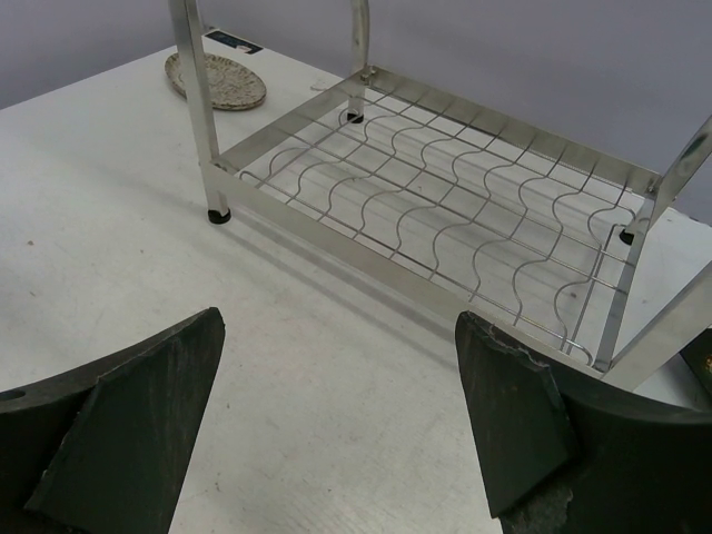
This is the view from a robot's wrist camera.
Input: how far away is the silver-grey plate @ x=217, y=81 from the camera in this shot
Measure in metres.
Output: The depth is 0.640 metres.
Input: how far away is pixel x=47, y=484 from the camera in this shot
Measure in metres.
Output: The depth is 0.066 metres.
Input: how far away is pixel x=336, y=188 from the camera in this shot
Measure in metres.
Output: The depth is 0.504 metres.
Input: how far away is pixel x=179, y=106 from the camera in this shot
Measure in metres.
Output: The depth is 0.595 metres.
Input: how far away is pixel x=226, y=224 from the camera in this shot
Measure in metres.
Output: The depth is 0.453 metres.
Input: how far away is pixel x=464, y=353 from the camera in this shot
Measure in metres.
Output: The depth is 0.141 metres.
